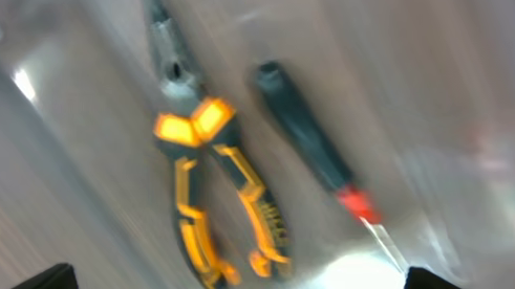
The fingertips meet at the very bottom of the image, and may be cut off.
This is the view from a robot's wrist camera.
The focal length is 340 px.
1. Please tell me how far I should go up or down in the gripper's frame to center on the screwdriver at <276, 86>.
Up 1.3 inches
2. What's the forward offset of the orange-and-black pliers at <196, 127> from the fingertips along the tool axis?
About 3.2 inches
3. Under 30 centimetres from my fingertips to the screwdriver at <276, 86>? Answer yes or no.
Yes
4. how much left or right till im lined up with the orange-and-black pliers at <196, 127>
Left 0.8 inches
